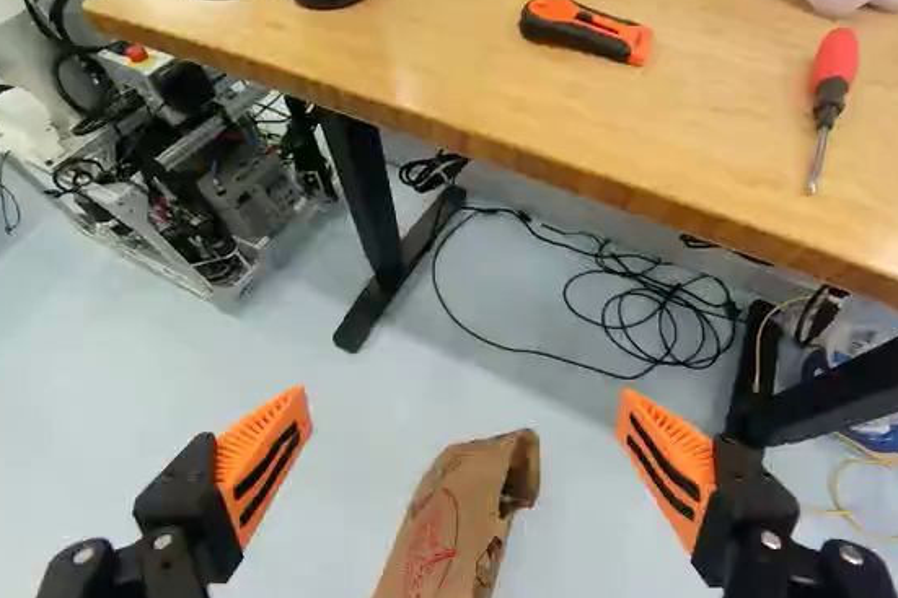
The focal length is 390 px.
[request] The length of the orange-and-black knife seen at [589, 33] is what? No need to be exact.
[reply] 10 centimeters
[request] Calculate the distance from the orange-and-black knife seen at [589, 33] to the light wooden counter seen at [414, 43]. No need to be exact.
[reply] 13 centimeters
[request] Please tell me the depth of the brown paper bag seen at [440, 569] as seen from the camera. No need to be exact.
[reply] 52 centimeters
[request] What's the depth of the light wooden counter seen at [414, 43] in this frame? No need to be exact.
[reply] 30 centimeters
